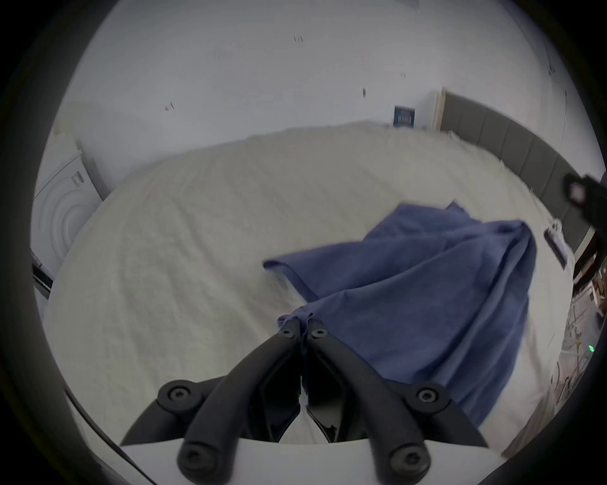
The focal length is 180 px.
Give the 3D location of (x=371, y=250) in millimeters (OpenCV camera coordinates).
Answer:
(75, 9, 190)

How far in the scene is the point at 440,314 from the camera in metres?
0.138

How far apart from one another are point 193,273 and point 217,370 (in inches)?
4.81

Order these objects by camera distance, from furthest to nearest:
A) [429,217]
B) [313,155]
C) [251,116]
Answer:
[251,116], [313,155], [429,217]

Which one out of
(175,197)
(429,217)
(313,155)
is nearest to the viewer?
(429,217)

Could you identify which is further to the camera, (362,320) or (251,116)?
(251,116)

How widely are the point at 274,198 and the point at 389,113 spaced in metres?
1.031

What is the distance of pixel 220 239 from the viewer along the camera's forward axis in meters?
0.235

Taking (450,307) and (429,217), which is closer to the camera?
(450,307)

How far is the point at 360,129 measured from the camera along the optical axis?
658 mm

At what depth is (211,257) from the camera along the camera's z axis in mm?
215

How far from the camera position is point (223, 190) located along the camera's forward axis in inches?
12.75

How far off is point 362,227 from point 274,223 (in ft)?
0.401

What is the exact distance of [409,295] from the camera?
0.500ft

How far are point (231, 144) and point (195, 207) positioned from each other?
0.430m

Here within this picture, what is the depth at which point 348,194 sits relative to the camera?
0.291 meters

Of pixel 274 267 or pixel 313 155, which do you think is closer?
pixel 274 267

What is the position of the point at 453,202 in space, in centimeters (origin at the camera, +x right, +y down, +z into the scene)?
(29.6, -8.0, 26.8)

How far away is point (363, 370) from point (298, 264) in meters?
0.127

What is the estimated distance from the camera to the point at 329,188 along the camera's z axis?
12.08 inches

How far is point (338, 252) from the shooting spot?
0.620ft

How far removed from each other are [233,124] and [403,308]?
3.068ft

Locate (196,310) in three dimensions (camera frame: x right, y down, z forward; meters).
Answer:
(-0.120, 0.075, 0.168)
